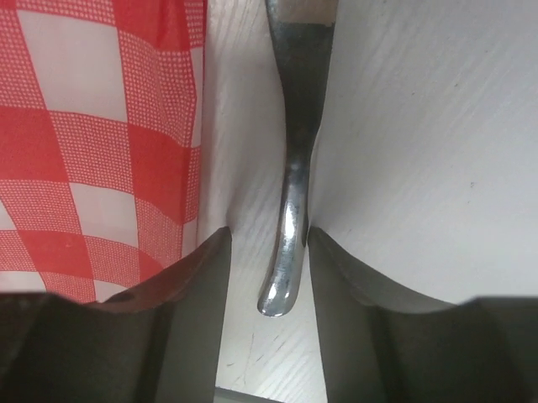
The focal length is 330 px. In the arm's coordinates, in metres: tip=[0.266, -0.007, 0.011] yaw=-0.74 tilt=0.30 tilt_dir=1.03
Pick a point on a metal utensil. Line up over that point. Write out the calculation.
Metal utensil: pixel (301, 24)
Spot straight below the gripper: (267, 239)
Gap right in the picture ≈ 0.012 m
Gap up in the picture ≈ 0.088 m
Picture right, in the arm's axes = (cos(yaw), sin(yaw)) = (cos(-0.74), sin(-0.74)) = (0.738, -0.674)
Picture up, in the arm's axes = (-sin(yaw), cos(yaw)) = (0.674, 0.738)
Move = gap right * picture right + gap up * picture up = 0.012 * (0.738, -0.674) + 0.088 * (0.674, 0.738) = (0.068, 0.057) m
New position = tip + move = (0.266, -0.007) + (0.068, 0.057) = (0.334, 0.050) m
Length of the move = sqrt(0.068^2 + 0.057^2) = 0.089 m
Lined up before moving (within 0.02 m)? 0.089 >= 0.02, so no
